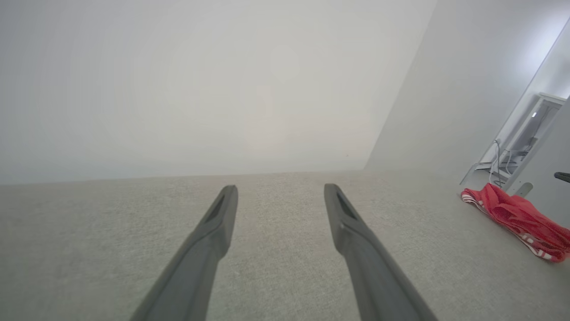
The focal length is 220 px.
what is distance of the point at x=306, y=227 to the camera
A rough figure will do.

The camera is 26 cm from the point at x=306, y=227.

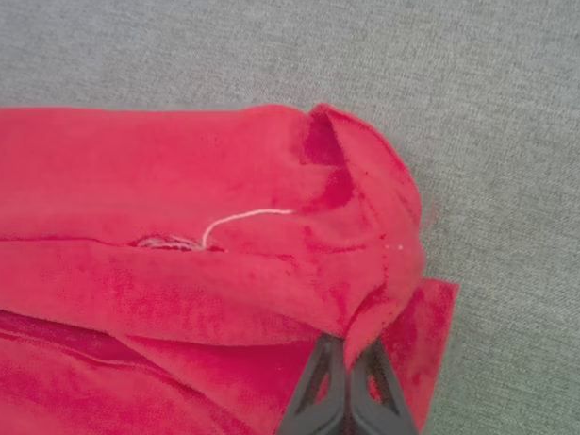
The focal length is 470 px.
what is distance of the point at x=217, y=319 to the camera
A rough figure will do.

The camera is 14 cm from the point at x=217, y=319.

